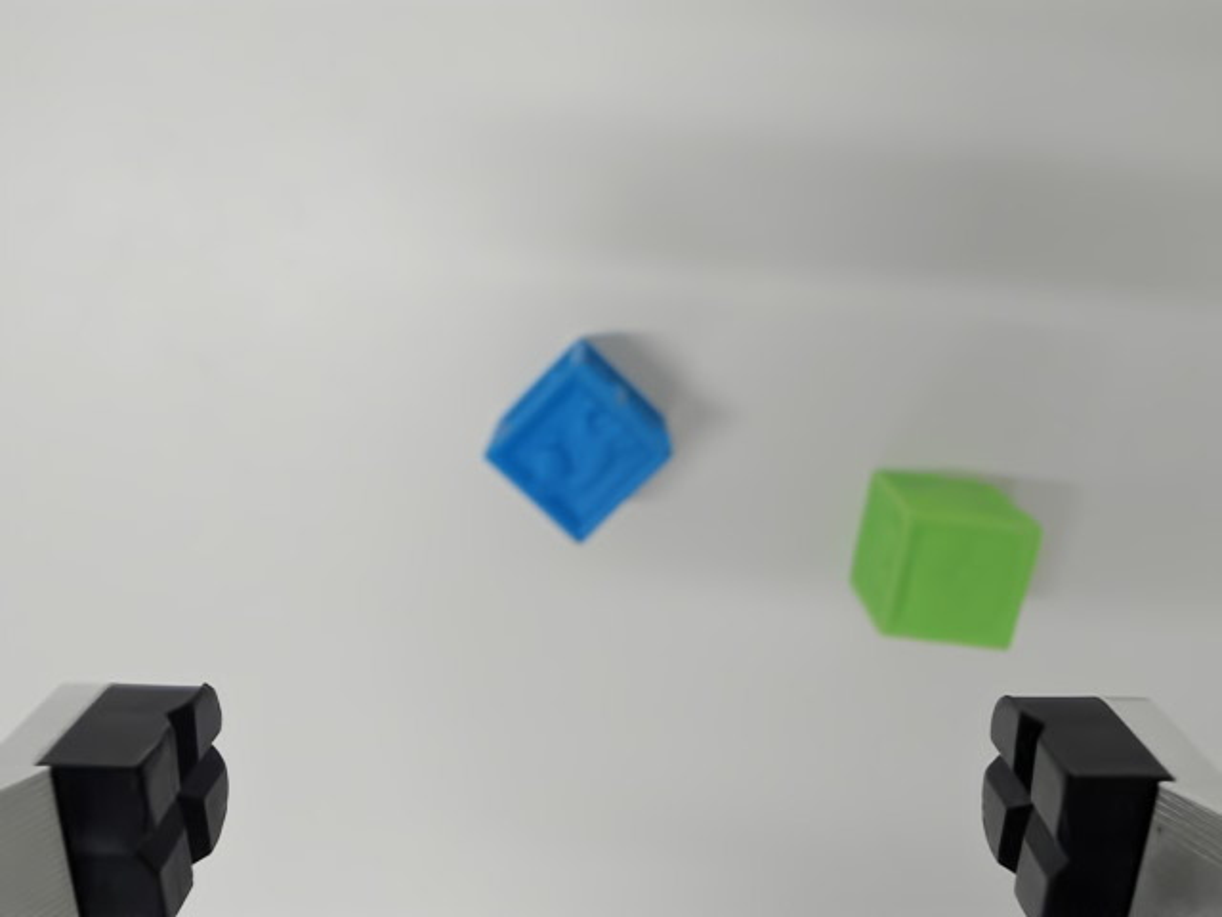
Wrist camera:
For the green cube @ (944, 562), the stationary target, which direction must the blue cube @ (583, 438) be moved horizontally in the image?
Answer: Right
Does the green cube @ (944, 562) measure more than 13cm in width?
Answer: No
